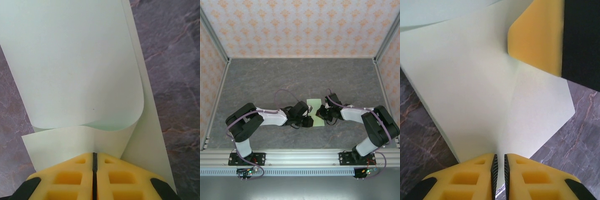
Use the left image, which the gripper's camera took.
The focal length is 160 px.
Going straight from the sheet at <69, 62> to the point at <40, 63> covers 2.5cm.
Looking through the camera, the sheet at <69, 62> is about 8.5cm away.
Of the point at <54, 133> and the point at <112, 37>, the one sitting further away is the point at <54, 133>.
Relative to the camera, the point at <20, 75> sits at a depth of 11.6cm.
The point at <15, 41> is at a depth of 10.7cm.
In this photo, of the point at <40, 63> and the point at <142, 80>, the one closer to the camera is the point at <142, 80>.
